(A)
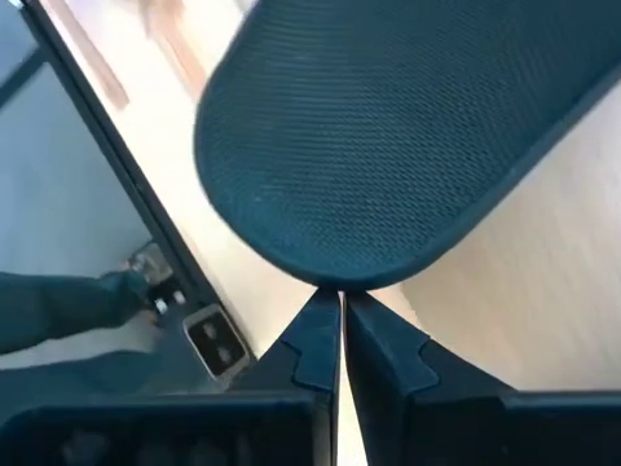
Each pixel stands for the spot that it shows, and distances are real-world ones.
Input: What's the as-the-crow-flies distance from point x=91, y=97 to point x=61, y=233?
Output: Estimated: 1215 millimetres.
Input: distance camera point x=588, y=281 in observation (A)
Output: Close to 243 millimetres.
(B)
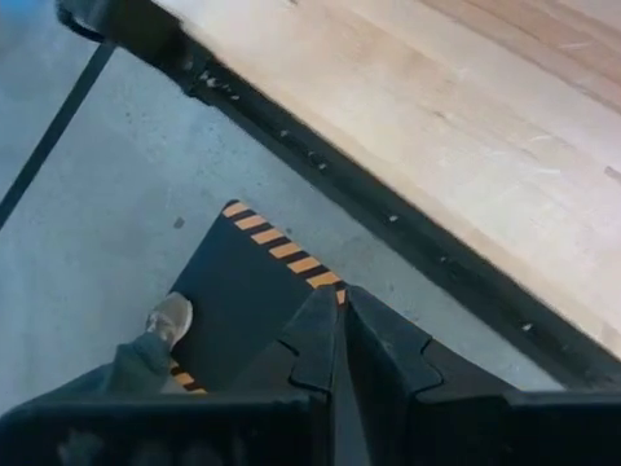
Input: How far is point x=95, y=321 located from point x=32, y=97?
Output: It comes to 817 millimetres.
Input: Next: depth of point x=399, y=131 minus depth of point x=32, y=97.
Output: Close to -1253 millimetres.
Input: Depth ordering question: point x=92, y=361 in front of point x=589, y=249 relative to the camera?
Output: No.
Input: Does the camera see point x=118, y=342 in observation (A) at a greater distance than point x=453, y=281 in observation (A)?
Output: Yes.
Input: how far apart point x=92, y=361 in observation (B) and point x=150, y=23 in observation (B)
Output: It's about 1290 millimetres.
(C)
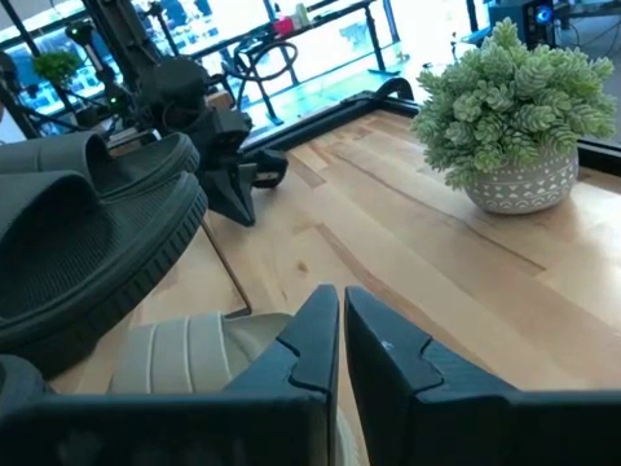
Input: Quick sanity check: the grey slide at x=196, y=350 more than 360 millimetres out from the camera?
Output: No.
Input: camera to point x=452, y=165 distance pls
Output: 341 millimetres or so.
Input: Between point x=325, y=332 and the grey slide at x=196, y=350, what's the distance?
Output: 227 millimetres or so.
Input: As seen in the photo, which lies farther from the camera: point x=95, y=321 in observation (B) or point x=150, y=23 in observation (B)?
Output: Point x=95, y=321 in observation (B) sits farther back.
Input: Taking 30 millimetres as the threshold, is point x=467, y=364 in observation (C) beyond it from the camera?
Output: Yes.
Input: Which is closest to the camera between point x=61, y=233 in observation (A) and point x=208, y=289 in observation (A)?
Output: The nearer one is point x=208, y=289 in observation (A).
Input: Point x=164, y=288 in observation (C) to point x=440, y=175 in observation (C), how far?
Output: Approximately 336 millimetres.
